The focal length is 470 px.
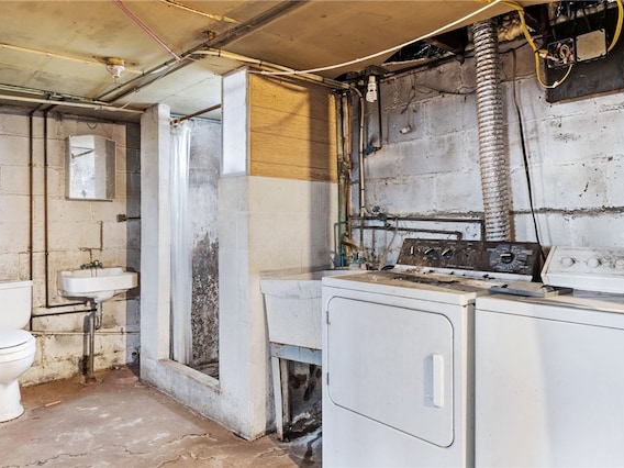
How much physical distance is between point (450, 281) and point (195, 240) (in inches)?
94.1

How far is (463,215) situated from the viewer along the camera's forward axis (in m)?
2.45

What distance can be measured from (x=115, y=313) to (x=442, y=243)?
115 inches

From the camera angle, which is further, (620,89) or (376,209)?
(376,209)

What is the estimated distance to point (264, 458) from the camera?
7.92 ft

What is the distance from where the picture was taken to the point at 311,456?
8.01 ft

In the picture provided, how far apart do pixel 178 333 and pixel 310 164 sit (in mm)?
1637

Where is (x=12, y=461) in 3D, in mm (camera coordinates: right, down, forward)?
(-1546, 1177, 2364)

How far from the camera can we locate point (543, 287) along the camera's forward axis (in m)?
1.63

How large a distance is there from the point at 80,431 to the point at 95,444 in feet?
0.73

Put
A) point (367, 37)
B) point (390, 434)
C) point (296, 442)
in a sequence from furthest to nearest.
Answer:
point (296, 442) → point (367, 37) → point (390, 434)

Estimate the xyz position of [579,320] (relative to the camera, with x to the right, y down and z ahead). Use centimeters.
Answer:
(75, 24, 134)

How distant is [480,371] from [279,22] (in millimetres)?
1611

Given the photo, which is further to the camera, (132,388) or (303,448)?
(132,388)

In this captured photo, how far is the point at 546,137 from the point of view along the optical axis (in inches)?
84.9

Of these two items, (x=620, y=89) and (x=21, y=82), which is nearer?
(x=620, y=89)

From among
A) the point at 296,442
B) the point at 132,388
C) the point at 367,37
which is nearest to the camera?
the point at 367,37

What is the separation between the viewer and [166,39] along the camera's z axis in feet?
7.49

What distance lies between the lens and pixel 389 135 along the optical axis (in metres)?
2.81

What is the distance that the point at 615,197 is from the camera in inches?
77.5

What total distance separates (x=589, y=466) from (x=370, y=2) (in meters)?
1.73

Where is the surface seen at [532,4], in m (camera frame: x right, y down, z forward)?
(0.91, -0.95, 1.96)

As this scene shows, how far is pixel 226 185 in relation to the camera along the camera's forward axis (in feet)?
8.95
